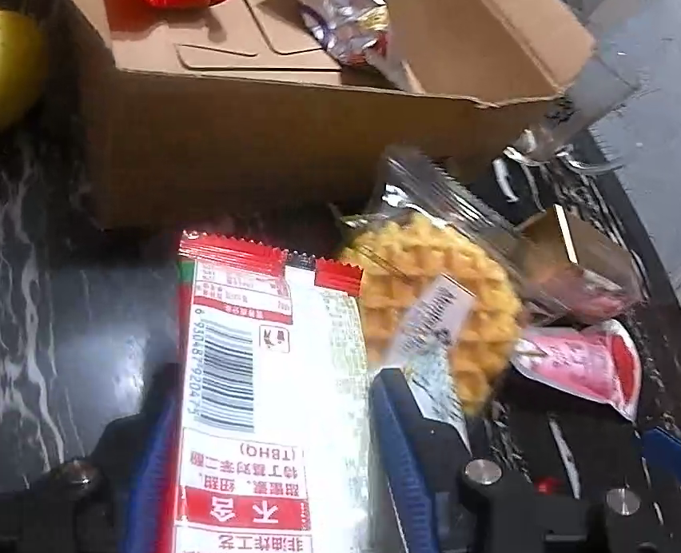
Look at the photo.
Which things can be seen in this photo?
A cardboard box, a red-and-white packet with a barcode, a wrapped waffle, a pink container and a few other items are on a dark marbled surface.
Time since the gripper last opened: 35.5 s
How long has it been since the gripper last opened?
35.5 s
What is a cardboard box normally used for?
Holding or carrying things
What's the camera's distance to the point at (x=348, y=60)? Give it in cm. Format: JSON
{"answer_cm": 29.3}
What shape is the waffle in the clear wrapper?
Round and flat
